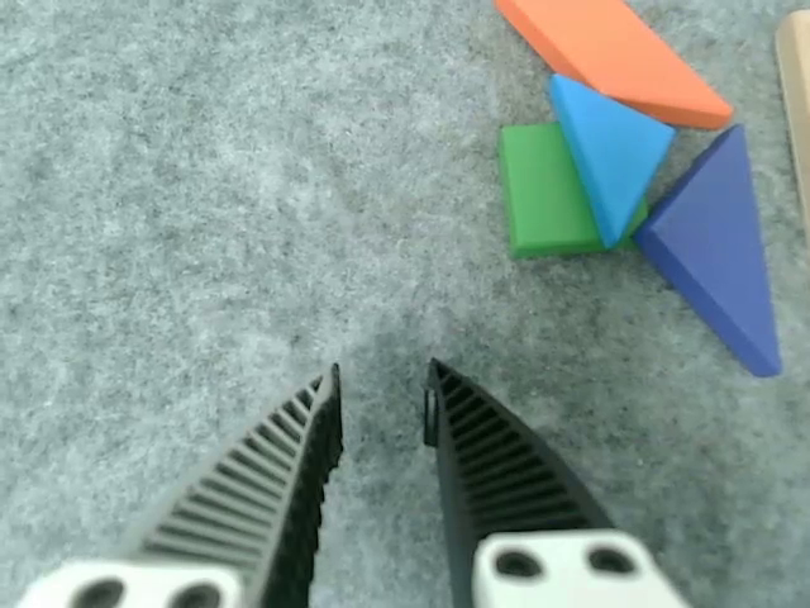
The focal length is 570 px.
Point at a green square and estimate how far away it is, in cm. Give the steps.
Position in the image: (542, 191)
Edge pixels: (542, 125), (558, 254)
Apparent size = sqrt((558 - 542)^2 + (254 - 125)^2) = 130 px
Actual size: about 3.4 cm
Depth = focal length * actual size / apparent size = 570 * 3.4 / 130 = 14.9 cm
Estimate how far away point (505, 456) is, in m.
0.100
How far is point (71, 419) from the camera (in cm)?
14.8
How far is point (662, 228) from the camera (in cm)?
14.2
